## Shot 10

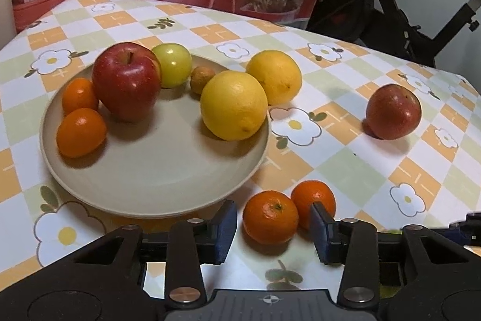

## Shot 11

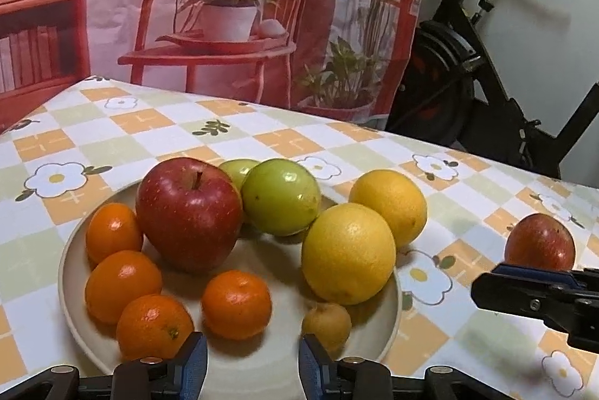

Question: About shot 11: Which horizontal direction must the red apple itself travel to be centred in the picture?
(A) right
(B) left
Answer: (A) right

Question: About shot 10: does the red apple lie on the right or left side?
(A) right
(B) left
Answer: (B) left

